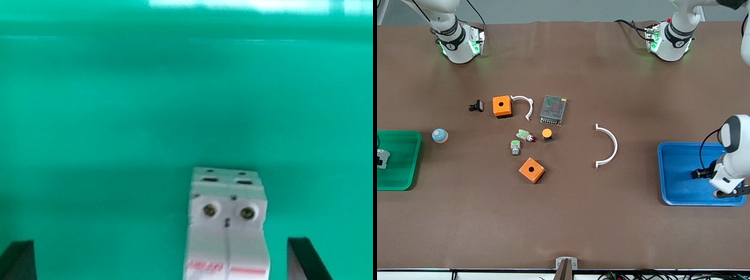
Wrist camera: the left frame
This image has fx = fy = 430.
### how far left or right do the fingers have to go to be in line with the circuit breaker at [225, 270]
right: 0.027 m

### In the wrist-mounted camera's frame, is an up or a down shift needed to point at the circuit breaker at [225, 270]?
down

### What depth would a depth sensor at the camera report for the circuit breaker at [225, 270]?
~0.182 m

